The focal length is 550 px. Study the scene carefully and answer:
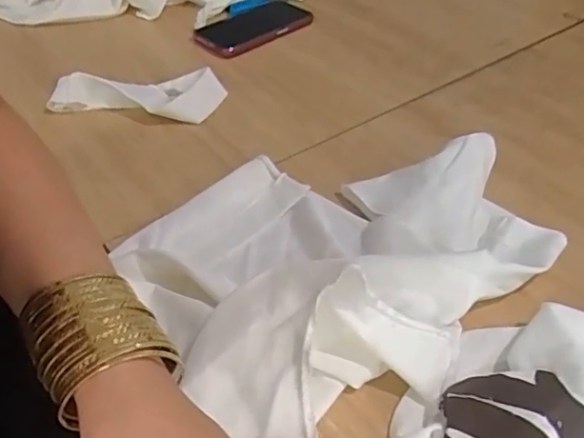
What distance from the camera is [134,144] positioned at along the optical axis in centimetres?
57.5

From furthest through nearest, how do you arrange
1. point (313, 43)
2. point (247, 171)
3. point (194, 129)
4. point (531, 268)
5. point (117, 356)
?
1. point (313, 43)
2. point (194, 129)
3. point (247, 171)
4. point (531, 268)
5. point (117, 356)

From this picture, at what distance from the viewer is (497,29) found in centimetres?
77.4

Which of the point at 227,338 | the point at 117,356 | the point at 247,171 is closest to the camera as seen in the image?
the point at 117,356

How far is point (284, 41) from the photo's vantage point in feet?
2.414

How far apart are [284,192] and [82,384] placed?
30.6cm

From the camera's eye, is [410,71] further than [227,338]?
Yes

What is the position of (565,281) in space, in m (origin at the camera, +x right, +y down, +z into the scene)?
(0.226, 0.052, 0.452)

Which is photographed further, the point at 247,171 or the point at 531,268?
the point at 247,171

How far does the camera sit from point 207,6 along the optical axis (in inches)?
31.25

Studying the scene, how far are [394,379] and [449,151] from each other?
0.706 ft

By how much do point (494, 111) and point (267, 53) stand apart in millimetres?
295

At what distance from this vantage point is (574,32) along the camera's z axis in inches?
30.22

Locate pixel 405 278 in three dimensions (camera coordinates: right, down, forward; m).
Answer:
(0.084, 0.044, 0.405)

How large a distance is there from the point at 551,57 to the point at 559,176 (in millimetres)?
266

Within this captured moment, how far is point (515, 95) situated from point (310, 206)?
1.031 feet

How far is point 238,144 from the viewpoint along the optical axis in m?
0.576

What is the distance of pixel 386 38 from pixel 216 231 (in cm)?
44.6

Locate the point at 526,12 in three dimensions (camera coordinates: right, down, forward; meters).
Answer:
(0.340, -0.299, 0.793)

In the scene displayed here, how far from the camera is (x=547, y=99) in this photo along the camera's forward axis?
63.4 cm

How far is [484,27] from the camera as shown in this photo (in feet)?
2.501

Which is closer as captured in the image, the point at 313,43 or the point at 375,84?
the point at 375,84

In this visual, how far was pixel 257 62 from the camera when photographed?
70.0cm
